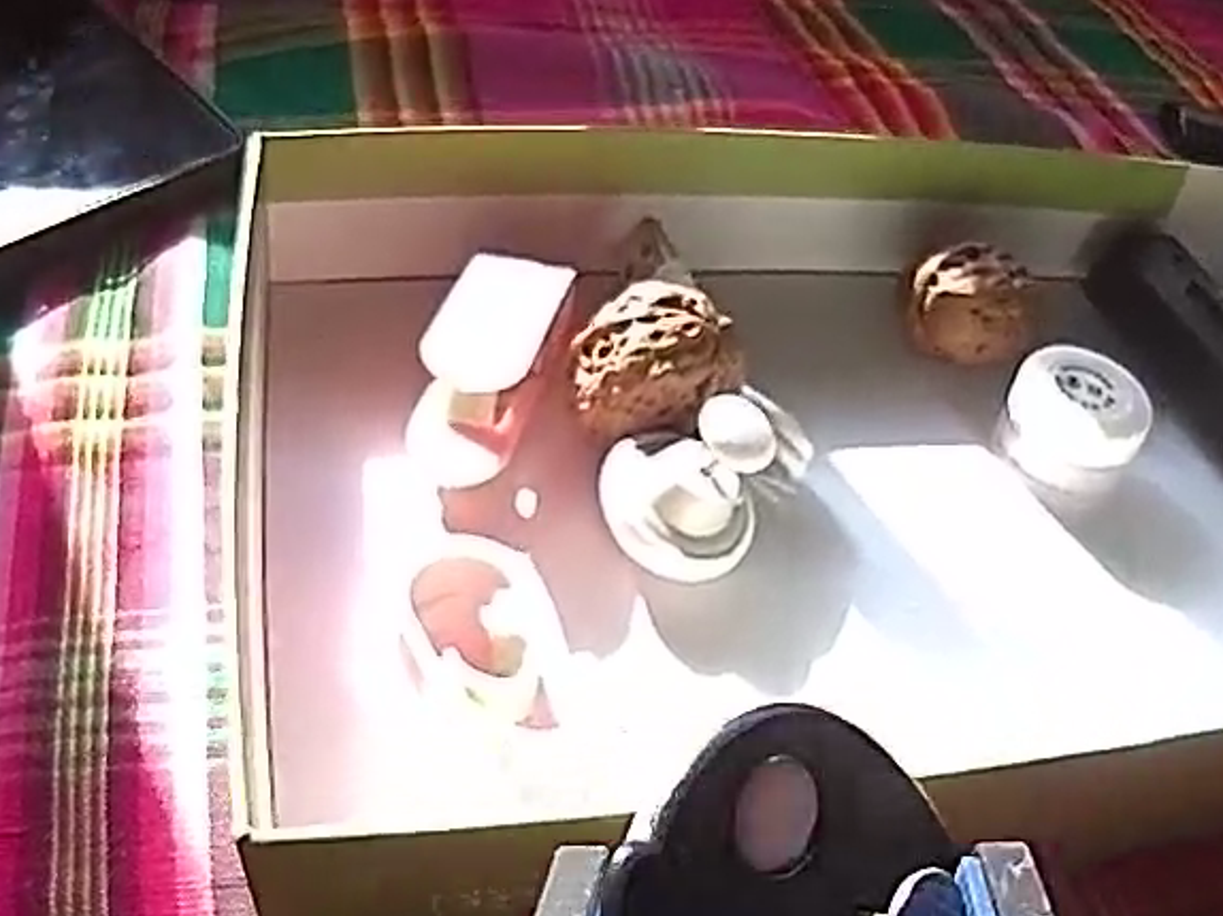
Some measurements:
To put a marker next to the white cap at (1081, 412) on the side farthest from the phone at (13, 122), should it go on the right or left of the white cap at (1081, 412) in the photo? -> right
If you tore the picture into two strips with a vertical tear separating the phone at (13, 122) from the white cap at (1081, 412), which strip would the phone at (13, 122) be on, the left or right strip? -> left
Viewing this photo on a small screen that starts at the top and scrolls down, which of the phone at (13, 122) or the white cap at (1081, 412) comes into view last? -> the white cap
